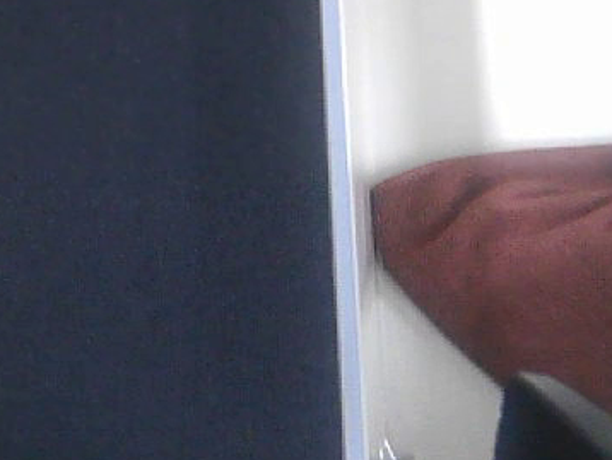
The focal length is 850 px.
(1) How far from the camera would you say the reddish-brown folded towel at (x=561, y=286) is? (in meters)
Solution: 0.395 meters
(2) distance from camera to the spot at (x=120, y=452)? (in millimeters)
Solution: 432 millimeters
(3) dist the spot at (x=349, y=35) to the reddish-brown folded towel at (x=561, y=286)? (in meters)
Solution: 0.169 meters
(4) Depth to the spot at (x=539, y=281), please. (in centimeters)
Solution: 39.7 centimeters
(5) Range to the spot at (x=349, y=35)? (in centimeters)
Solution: 45.6 centimeters
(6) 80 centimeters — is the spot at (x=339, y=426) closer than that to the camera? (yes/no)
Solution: yes
